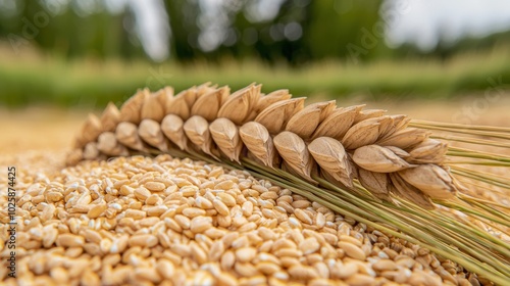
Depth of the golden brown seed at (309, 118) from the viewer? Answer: 13 cm
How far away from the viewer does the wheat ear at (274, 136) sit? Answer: 13 cm
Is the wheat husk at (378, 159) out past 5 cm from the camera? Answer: yes
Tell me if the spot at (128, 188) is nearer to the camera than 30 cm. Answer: yes
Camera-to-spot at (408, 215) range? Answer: 12 cm
